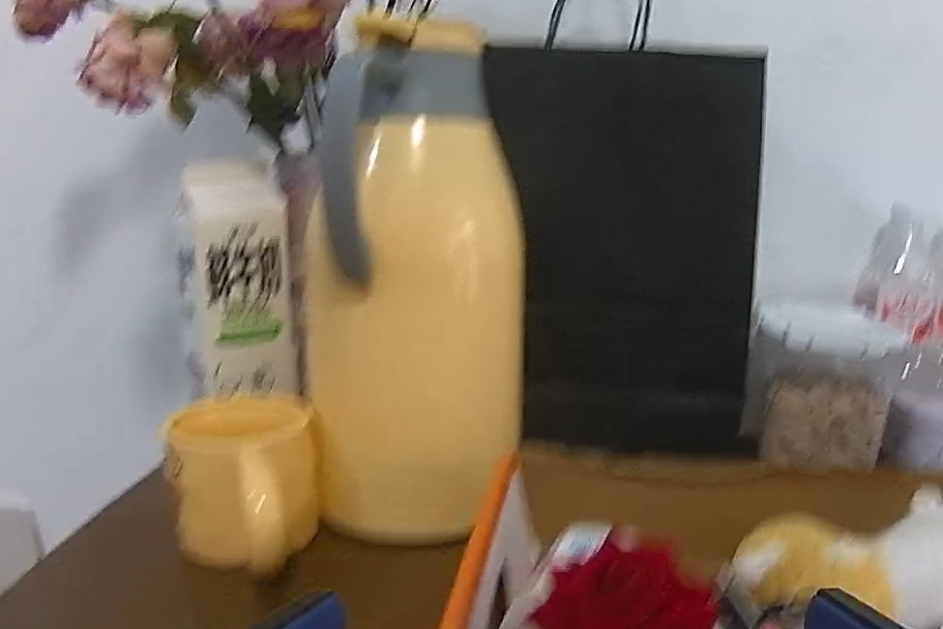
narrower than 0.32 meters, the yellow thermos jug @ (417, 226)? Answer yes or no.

yes

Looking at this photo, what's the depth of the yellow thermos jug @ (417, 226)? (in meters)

0.376 meters

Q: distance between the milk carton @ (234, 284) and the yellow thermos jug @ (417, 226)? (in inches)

6.9 inches

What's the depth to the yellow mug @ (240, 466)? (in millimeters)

349 millimeters

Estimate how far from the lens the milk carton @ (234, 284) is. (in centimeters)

46.0 centimeters

